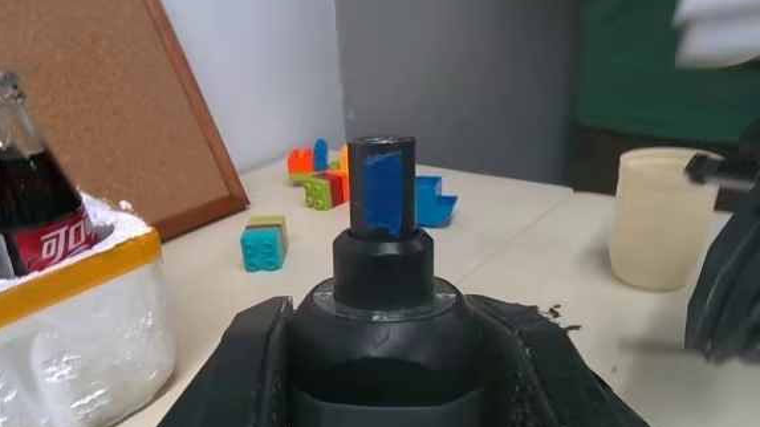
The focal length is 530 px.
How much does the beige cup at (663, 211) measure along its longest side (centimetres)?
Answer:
About 9.8 centimeters.
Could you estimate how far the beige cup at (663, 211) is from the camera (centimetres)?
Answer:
About 33.5 centimeters.
